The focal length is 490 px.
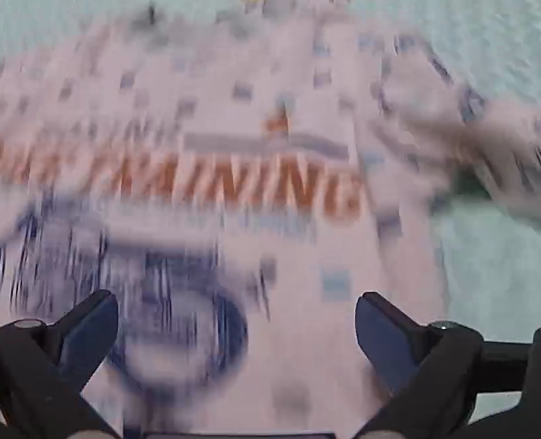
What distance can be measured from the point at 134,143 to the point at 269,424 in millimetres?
185

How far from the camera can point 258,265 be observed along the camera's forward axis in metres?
0.211

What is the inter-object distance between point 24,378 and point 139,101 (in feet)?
0.881

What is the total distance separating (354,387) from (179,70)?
0.249m

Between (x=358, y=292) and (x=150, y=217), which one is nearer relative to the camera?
(x=358, y=292)

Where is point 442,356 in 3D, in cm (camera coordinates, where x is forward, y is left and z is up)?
(8.2, -3.0, -2.4)

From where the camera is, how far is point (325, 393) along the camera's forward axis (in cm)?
16.8

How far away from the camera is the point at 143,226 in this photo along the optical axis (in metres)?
0.237

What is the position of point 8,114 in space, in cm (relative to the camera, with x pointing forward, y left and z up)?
(33.2, 19.7, 7.7)

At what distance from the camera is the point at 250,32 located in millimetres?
351

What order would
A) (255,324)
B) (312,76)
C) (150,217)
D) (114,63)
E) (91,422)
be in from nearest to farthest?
(91,422) < (255,324) < (150,217) < (312,76) < (114,63)

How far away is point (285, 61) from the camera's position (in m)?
0.315

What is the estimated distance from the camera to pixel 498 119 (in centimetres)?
20.2

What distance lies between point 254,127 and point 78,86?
158 mm

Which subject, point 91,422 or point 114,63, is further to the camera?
point 114,63

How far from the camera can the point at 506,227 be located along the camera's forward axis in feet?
0.663

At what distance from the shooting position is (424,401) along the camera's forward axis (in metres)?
0.069

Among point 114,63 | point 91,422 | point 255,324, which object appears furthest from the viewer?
point 114,63

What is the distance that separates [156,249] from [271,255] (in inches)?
2.14

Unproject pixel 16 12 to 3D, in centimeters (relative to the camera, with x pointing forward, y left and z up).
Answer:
(51.5, 31.1, 25.1)

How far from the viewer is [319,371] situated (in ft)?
0.573

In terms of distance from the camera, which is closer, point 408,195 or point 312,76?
point 408,195

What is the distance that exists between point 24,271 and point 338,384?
161 millimetres
